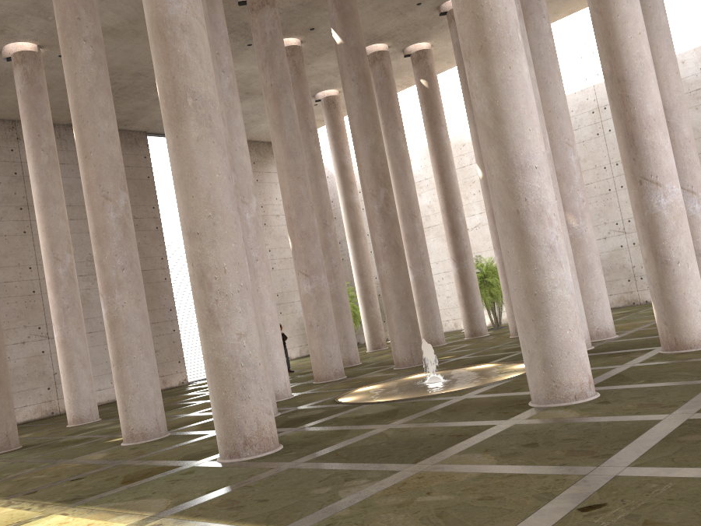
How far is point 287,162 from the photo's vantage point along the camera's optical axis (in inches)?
703

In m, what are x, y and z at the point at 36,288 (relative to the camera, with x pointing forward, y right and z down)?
(23.82, -10.93, 0.88)

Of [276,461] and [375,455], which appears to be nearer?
[375,455]

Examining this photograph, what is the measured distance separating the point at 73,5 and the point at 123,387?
7122mm

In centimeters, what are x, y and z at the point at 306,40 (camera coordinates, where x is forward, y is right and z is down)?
(2235, -141, -718)

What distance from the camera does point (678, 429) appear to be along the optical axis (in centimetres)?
632

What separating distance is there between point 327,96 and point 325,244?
8.66 meters

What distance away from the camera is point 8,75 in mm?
20650

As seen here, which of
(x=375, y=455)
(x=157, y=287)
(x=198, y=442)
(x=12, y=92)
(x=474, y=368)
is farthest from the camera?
(x=157, y=287)

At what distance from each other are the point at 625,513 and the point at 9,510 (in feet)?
23.2

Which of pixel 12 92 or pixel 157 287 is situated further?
pixel 157 287

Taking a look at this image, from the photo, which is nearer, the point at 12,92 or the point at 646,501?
the point at 646,501

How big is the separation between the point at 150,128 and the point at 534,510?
85.9 feet

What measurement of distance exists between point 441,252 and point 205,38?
22081 mm

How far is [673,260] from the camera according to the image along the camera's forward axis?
11.3m

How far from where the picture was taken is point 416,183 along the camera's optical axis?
31153 mm

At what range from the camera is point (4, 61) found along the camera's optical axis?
64.6 ft

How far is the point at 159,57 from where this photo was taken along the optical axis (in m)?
9.22

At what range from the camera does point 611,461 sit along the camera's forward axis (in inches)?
224

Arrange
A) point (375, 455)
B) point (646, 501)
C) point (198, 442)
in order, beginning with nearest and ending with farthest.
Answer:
point (646, 501) → point (375, 455) → point (198, 442)

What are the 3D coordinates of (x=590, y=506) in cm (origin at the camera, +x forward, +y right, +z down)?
(469, 162, 165)

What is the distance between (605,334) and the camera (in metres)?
15.4

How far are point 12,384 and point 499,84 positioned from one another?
20054 millimetres
